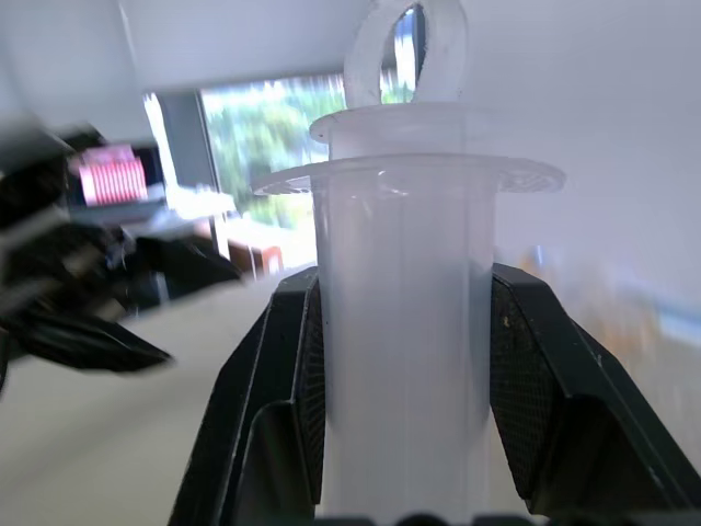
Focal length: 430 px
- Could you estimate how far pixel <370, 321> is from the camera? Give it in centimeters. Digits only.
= 7.9
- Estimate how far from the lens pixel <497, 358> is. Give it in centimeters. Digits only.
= 8.0
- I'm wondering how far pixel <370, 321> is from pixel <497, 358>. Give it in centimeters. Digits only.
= 2.5
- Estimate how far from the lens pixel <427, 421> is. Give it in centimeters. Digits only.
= 8.0
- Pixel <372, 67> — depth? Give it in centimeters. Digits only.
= 8.2
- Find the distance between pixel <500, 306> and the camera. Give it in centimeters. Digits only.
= 8.0
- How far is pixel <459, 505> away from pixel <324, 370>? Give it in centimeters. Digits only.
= 3.8
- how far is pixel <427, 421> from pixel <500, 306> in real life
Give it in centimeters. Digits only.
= 2.5
